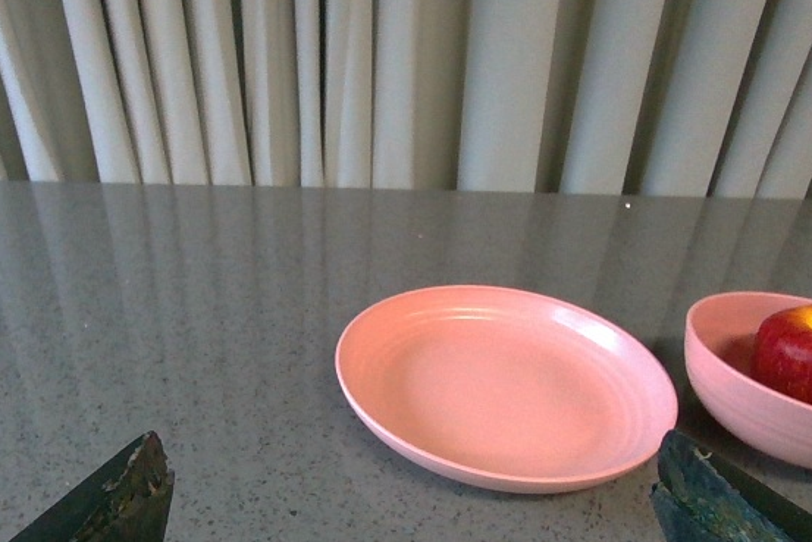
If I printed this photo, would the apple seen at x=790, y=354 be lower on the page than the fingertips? No.
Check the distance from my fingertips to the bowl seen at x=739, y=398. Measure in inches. About 10.4 in straight-line.
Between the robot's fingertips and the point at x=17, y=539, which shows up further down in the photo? In the photo, the point at x=17, y=539 appears further down.
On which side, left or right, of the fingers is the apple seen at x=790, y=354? Going by the photo, right.
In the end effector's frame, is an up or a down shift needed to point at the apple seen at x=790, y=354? It's down in the gripper's frame.
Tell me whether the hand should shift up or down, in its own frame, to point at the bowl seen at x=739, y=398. Go down.
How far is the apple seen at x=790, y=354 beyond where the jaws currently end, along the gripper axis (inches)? Estimated 7.2 in.
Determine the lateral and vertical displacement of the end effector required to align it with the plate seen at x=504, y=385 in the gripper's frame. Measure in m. It's 0.089 m right and 0.151 m down.
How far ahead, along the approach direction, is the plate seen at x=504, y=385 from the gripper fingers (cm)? Approximately 21.8 cm.
